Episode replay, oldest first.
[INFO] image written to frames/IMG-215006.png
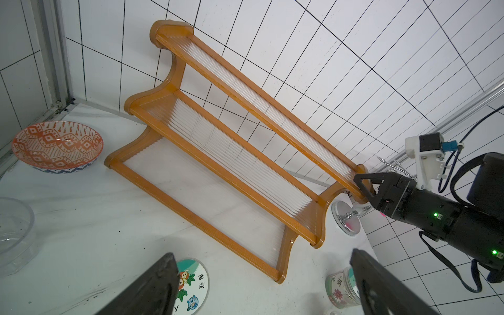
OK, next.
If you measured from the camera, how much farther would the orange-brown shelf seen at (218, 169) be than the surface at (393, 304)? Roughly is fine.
I'd say 283 millimetres.
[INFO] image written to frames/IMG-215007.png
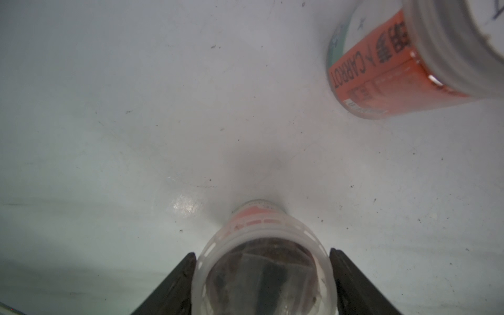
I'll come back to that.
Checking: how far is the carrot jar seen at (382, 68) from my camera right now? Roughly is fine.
I'd say 88 millimetres.
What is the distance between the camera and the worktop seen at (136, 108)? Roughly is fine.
About 125 millimetres from the camera.
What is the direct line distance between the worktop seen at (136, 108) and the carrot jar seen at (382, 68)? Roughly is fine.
approx 153 millimetres
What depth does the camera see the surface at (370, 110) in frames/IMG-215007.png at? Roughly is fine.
It's 118 millimetres away.
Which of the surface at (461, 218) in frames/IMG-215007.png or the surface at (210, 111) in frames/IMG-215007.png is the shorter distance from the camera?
The surface at (210, 111) in frames/IMG-215007.png is the nearer one.
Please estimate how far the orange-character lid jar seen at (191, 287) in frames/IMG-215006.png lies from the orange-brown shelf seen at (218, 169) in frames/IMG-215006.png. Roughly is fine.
I get 187 millimetres.
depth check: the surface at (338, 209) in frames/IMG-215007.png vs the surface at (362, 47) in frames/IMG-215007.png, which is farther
The surface at (338, 209) in frames/IMG-215007.png is more distant.
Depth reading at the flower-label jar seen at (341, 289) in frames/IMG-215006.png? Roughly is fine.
Roughly 474 millimetres from the viewpoint.
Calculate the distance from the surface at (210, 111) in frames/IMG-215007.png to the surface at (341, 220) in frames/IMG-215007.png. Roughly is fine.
My estimate is 133 millimetres.
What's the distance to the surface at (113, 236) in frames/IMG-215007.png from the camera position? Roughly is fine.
Depth: 131 millimetres.
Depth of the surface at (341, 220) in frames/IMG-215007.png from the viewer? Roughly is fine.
Somewhere near 148 millimetres.
